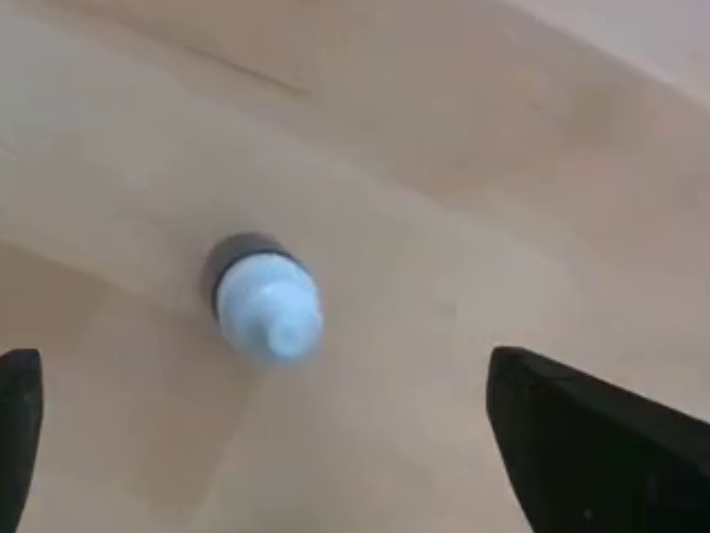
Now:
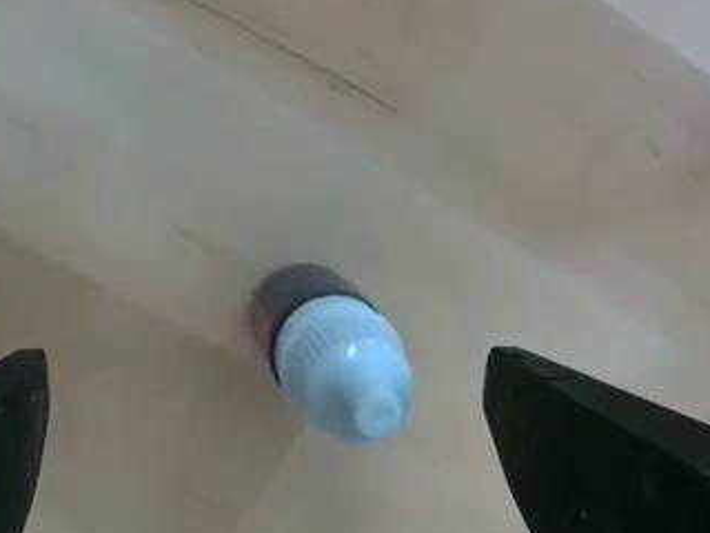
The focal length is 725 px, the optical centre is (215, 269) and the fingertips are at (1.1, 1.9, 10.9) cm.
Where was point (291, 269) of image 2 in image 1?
[234, 237]
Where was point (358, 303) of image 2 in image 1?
[282, 258]
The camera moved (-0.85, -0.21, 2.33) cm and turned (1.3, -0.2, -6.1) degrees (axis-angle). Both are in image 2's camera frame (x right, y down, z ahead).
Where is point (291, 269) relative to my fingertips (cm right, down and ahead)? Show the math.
In image 1: (234, 237)
Lens distortion: small
Corrected for the turn = (234, 237) rotated by (-1.3, 0.2, 6.1) degrees = (239, 256)
Parallax in x = 239 - 291 = -52 px
Pixels from centre = 239 - 215 = 24 px
Depth = (focal length * move right - pixels from centre * move ahead) / parallax = (725 * (-0.85) - 24 * 2.33) / (-52) = (-616.25 - 55.92) / (-52) = -672.17 / (-52) = 12.9 cm
Right of the camera = (x - centre x) * depth / focal length = (291 - 215) * 12.9 / 725 = 1.4 cm
Down from the camera = (y - centre y) * depth / focal length = (269 - 269) * 12.9 / 725 = 0.0 cm
From the fingertips = (right, down, depth) - fingertips = (1.4, 0.0, 12.9) - (1.1, 1.9, 10.9) = (0.3, -1.9, 2.0) cm
Would closing now pinch that exact spot? no
